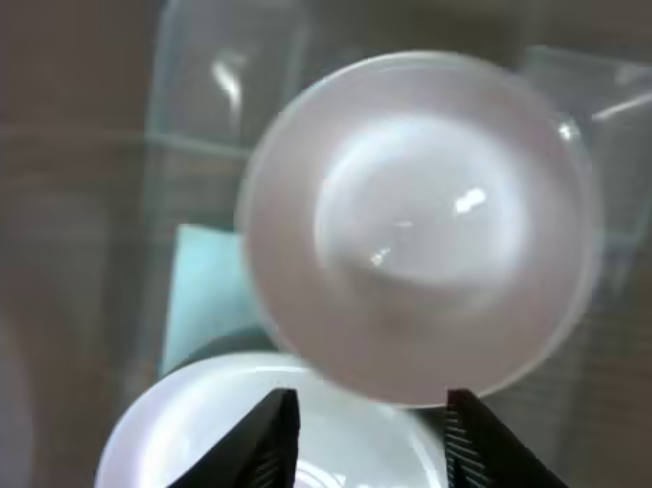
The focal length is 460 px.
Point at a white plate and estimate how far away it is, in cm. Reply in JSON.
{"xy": [419, 211], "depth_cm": 21.8}
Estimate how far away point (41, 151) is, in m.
0.246
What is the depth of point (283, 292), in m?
0.229
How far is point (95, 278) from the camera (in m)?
0.252
